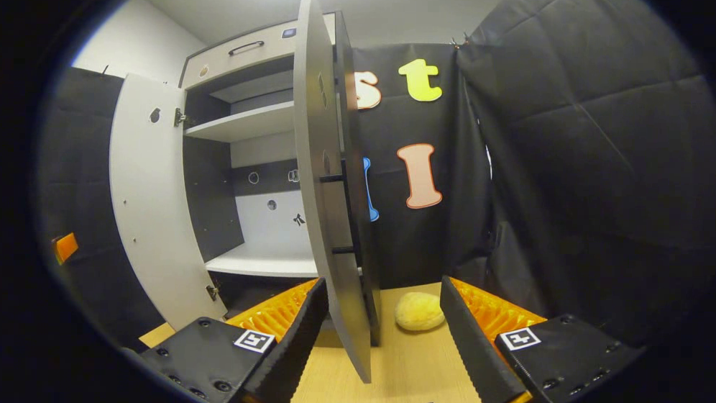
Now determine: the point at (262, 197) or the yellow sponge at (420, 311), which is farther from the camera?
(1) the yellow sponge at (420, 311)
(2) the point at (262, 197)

(2) the point at (262, 197)

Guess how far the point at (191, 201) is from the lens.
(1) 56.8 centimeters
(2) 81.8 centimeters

(1) 56.8 centimeters

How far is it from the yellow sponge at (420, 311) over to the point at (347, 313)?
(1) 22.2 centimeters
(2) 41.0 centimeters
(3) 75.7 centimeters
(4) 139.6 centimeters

(2) 41.0 centimeters

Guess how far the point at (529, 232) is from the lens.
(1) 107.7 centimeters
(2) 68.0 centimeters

(2) 68.0 centimeters

